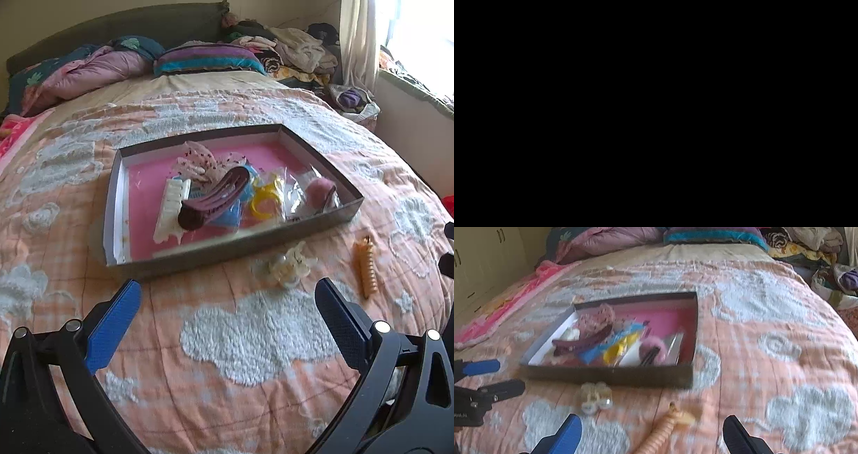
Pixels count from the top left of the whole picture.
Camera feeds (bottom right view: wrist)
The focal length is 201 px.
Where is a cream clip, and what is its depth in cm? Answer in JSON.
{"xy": [595, 399], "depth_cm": 24.9}
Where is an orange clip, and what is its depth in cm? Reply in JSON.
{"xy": [654, 438], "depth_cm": 20.6}
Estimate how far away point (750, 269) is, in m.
0.573
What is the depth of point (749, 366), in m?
0.260
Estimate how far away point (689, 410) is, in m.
0.231
